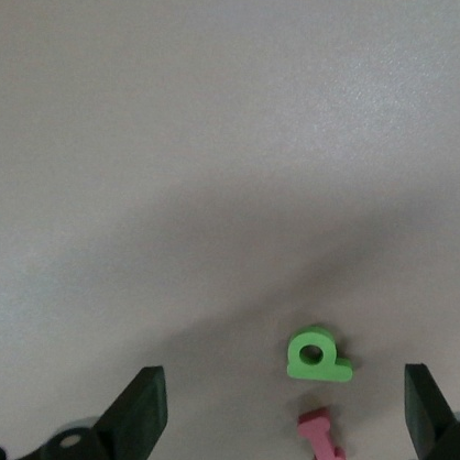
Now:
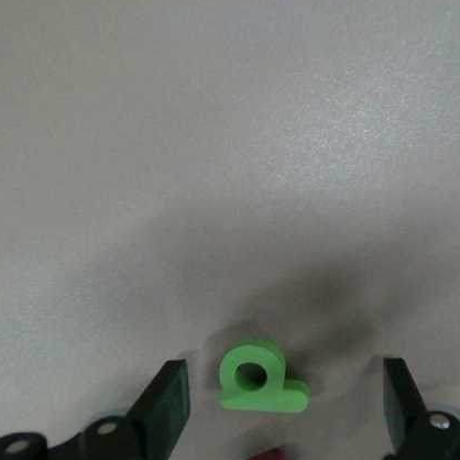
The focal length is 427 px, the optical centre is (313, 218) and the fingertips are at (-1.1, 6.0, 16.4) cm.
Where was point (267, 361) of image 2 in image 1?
[324, 344]
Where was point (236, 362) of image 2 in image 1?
[301, 344]
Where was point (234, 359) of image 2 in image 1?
[300, 341]
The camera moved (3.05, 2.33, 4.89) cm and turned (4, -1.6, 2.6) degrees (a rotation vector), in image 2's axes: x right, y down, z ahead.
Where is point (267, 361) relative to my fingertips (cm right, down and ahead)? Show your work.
Match in image 1: (324, 344)
Lens distortion: small
Corrected for the turn = (324, 344) rotated by (-4, 1.6, -2.6) degrees = (343, 376)
Disparity in x = 343 - 267 = 76 px
Pixels from centre = 343 - 313 = 30 px
Depth = (focal length * move right - pixels from centre * move ahead) / disparity = (427 * 3.05 - 30 * 4.89) / 76 = (1302.35 - 146.7) / 76 = 1155.65 / 76 = 15.2 cm
Right of the camera = (x - centre x) * depth / focal length = (267 - 313) * 15.2 / 427 = -1.6 cm
Down from the camera = (y - centre y) * depth / focal length = (361 - 218) * 15.2 / 427 = 5.1 cm
Offset = (right, down, depth) - fingertips = (-1.6, 5.1, 15.2) - (-1.1, 6.0, 16.4) = (-0.5, -0.9, -1.2) cm
Would the fingertips close on that exact spot? maybe
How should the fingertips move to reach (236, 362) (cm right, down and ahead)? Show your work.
Match in image 1: (301, 344)
Lens distortion: small
Corrected for the turn = (301, 344) rotated by (-4, 1.6, -2.6) degrees = (319, 377)
Disparity in x = 319 - 236 = 83 px
Pixels from centre = 319 - 313 = 6 px
Depth = (focal length * move right - pixels from centre * move ahead) / disparity = (427 * 3.05 - 6 * 4.89) / 83 = (1302.35 - 29.34) / 83 = 1273.01 / 83 = 15.3 cm
Right of the camera = (x - centre x) * depth / focal length = (236 - 313) * 15.3 / 427 = -2.8 cm
Down from the camera = (y - centre y) * depth / focal length = (362 - 218) * 15.3 / 427 = 5.2 cm
Offset = (right, down, depth) - fingertips = (-2.8, 5.2, 15.3) - (-1.1, 6.0, 16.4) = (-1.7, -0.8, -1.1) cm
Would the fingertips close on that exact spot? yes
